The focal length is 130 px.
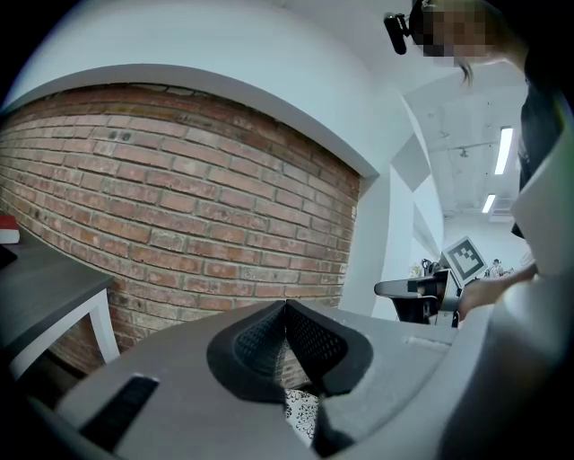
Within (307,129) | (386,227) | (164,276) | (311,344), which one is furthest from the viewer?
(386,227)

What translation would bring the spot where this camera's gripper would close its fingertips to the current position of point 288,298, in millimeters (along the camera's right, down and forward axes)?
(5, 227, 422)

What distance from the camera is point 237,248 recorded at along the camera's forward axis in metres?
0.440

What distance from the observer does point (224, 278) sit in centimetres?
42.3

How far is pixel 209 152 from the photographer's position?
38.7 centimetres

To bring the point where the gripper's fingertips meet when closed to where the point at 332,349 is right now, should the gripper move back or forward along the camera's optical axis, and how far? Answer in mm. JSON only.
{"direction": "back", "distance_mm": 54}

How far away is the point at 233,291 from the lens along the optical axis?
43.3cm

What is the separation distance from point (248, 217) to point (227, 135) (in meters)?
0.315

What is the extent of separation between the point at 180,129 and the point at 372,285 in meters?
1.001

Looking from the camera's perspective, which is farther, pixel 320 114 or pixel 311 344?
pixel 320 114

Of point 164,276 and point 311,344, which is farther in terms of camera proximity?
point 164,276

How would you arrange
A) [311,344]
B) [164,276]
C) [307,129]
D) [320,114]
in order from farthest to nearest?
[307,129] > [320,114] > [164,276] > [311,344]

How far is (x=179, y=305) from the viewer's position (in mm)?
350

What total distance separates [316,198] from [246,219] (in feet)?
1.047

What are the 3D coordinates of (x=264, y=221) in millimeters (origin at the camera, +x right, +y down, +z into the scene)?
(-76, -35, 481)

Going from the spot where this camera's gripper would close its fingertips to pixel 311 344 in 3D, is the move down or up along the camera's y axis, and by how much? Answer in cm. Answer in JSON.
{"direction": "down", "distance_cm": 1.8}

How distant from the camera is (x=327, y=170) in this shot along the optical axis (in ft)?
2.024

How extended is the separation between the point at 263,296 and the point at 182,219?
38.6cm

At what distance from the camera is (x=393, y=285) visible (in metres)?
0.186

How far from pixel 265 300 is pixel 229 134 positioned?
2.089 ft

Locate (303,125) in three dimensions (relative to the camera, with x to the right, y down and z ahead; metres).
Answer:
(0.071, -0.410, 0.446)

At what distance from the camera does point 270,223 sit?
492mm

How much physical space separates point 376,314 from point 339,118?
896 mm

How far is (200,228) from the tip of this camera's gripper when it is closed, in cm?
39.5

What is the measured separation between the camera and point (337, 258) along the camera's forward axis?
654 millimetres

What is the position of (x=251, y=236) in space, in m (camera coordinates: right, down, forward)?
(-0.117, 0.019, 0.462)

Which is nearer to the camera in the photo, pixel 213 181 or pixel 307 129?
pixel 213 181
